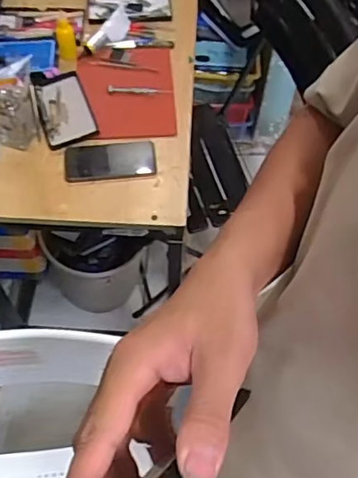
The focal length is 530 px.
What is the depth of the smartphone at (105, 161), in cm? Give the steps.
Edges: (63, 165), (156, 157)
True size across the line of sight ≈ 17.4 cm
Size in pixels = √((156 - 63)² + (165 - 157)²) = 93 px
Depth = focal length × true size / size in pixels = 530 × 17.4 / 93 = 99.2 cm
